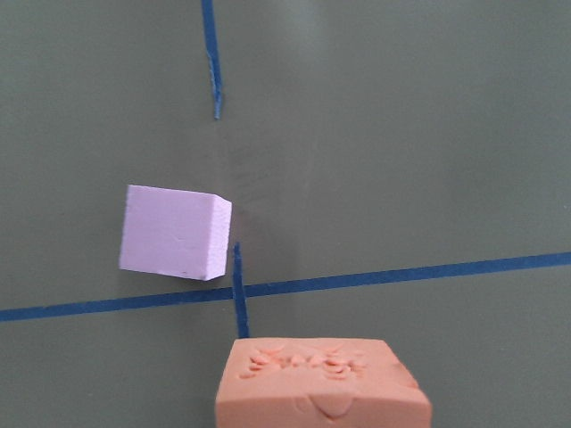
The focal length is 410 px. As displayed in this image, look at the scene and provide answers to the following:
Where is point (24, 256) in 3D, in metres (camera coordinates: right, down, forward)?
(-0.222, 0.034, 0.352)

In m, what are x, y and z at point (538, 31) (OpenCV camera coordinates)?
(0.208, -0.152, 0.339)

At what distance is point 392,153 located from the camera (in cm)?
34.0

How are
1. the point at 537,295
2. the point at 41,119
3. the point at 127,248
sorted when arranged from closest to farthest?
1. the point at 127,248
2. the point at 537,295
3. the point at 41,119

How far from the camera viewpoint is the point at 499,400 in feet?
1.05

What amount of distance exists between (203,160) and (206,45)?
0.10 metres

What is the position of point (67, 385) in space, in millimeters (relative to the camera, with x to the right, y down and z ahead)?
(-180, 140, 341)

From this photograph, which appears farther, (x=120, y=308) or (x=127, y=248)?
(x=120, y=308)

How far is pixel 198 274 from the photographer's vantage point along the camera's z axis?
28.4 cm

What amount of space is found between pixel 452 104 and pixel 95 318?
1.126 feet

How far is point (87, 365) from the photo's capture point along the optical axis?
0.34 metres

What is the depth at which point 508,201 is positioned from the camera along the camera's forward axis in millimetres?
332

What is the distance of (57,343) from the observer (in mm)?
344

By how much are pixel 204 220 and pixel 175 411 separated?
0.17 metres

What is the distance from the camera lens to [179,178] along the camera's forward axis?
35.0 cm

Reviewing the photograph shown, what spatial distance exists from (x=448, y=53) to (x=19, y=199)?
38.3 cm

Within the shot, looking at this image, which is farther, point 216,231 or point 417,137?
point 417,137

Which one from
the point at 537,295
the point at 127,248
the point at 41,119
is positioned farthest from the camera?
the point at 41,119

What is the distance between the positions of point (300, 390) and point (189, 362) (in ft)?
0.74

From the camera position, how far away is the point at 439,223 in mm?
334

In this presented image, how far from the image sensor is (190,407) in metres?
0.34

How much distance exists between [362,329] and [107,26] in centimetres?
33.7

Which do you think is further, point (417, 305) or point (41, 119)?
point (41, 119)
